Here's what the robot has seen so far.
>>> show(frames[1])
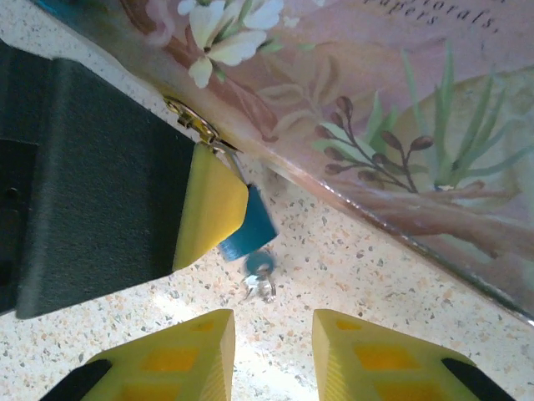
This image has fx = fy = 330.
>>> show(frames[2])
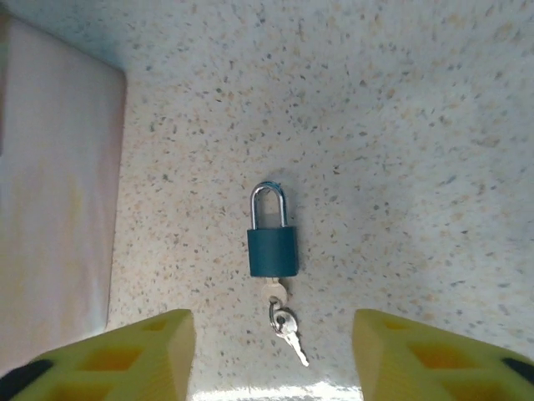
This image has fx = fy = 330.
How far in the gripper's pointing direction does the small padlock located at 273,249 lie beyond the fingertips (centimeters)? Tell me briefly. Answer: Something like 6.5 cm.
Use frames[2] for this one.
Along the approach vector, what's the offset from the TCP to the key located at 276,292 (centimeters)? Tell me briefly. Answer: Approximately 6.5 cm.
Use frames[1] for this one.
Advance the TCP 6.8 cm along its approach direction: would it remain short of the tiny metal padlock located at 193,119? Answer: no
